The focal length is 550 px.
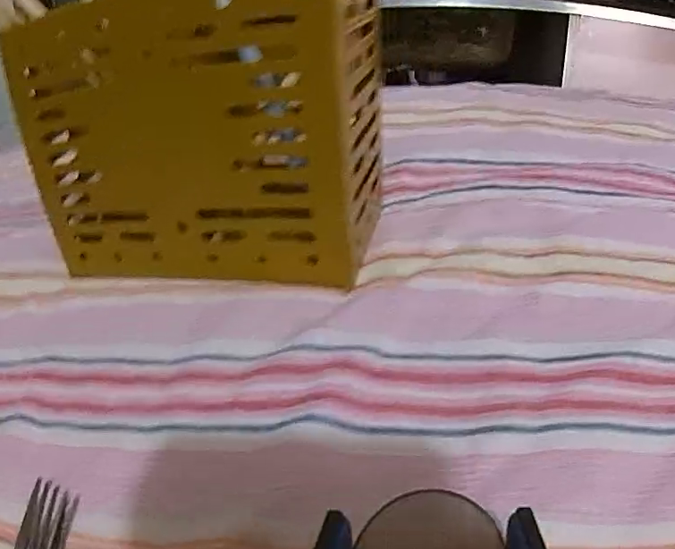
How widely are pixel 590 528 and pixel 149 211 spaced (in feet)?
0.676

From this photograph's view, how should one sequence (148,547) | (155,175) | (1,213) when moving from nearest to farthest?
1. (148,547)
2. (155,175)
3. (1,213)

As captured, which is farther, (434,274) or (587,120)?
(587,120)

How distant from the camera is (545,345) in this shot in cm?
18.4

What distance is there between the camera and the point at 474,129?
32.4 centimetres

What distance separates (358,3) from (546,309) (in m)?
0.136

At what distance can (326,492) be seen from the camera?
150 mm

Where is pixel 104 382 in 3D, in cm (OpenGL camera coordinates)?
(-9.2, -3.8, -19.9)

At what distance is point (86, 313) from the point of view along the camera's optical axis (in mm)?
236

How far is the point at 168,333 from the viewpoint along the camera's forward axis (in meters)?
0.215

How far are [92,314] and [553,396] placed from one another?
19.6 cm

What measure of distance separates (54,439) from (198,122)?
127 millimetres

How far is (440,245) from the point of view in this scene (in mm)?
238

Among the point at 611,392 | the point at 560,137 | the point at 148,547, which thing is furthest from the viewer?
the point at 560,137

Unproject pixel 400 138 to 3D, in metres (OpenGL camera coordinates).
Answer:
(0.035, 0.082, -0.323)

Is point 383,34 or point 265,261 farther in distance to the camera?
point 383,34

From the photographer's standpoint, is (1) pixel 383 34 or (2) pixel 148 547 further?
(1) pixel 383 34

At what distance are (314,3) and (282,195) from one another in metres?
0.075

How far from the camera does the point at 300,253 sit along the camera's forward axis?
0.224 meters

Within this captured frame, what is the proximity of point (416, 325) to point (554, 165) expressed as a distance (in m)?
0.147

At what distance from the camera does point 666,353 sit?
0.173 meters

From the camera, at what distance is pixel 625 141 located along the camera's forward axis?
0.304m

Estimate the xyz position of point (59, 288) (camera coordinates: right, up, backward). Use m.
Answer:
(-0.142, -0.001, -0.256)
